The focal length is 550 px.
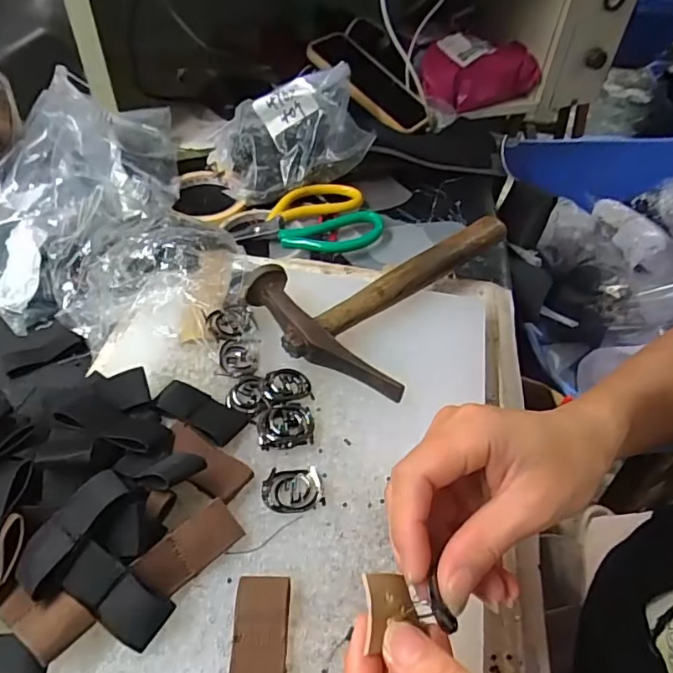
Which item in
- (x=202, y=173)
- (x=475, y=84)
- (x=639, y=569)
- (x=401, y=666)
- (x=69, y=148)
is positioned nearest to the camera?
(x=401, y=666)

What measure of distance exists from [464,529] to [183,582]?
14.9 centimetres

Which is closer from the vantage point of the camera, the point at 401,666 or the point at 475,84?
the point at 401,666

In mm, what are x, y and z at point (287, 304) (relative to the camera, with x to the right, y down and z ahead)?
(-34, -23, 388)

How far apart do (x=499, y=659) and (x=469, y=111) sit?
0.660 meters

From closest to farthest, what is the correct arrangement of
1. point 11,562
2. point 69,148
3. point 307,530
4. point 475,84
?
point 11,562, point 307,530, point 69,148, point 475,84

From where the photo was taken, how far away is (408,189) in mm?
625

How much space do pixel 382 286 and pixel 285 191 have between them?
0.721 ft

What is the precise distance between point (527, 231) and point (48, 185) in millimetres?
480

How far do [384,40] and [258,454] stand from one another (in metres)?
0.571

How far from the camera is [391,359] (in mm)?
403

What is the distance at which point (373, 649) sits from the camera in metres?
0.198

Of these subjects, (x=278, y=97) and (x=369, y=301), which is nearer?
(x=369, y=301)

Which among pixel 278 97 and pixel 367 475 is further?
pixel 278 97

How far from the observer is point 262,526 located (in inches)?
11.91

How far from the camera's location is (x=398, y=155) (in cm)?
60.4

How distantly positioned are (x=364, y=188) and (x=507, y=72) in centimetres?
27.8

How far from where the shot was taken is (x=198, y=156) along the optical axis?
643mm

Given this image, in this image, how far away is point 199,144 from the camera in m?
0.643

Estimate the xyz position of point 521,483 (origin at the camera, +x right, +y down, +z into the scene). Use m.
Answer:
(0.078, 0.062, 0.228)

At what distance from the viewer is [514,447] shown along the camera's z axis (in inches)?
8.98

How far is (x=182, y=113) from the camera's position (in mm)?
695

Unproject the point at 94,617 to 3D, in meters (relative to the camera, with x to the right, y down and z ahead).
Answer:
(-0.113, 0.131, 0.254)
